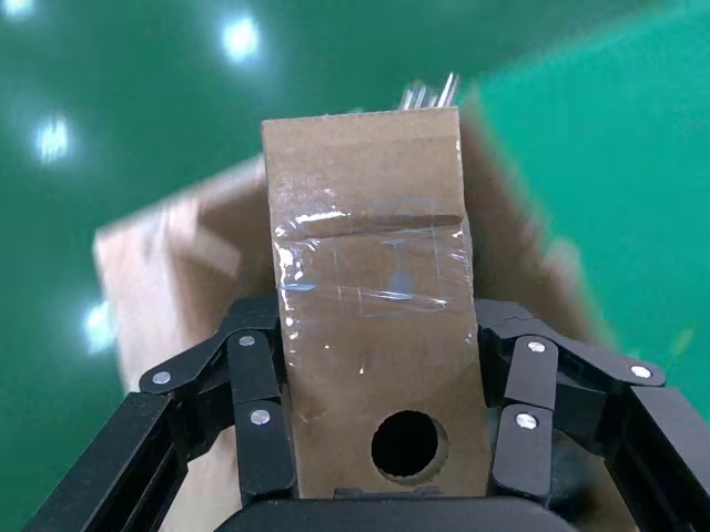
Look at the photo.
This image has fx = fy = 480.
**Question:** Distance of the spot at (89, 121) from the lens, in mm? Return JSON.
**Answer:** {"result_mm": 641}

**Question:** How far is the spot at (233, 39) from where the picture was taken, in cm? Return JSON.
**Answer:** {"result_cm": 63.7}

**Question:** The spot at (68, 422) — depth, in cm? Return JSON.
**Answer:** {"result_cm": 59.1}

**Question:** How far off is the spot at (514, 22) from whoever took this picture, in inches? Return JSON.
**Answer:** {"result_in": 23.9}

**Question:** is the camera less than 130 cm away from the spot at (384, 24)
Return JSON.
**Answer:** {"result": true}

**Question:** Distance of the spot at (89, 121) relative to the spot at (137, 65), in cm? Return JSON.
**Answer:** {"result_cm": 10.0}

